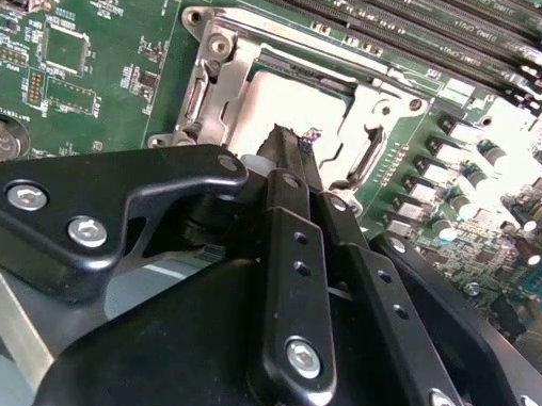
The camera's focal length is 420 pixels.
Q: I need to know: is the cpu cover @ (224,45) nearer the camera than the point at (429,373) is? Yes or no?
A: no
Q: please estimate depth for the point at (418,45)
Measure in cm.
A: 15.7 cm
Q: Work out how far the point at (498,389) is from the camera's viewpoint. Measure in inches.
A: 3.4 in
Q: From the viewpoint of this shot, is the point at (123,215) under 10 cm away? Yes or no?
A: yes
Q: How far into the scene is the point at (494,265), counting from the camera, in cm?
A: 22.0 cm
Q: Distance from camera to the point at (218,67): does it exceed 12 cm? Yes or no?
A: yes
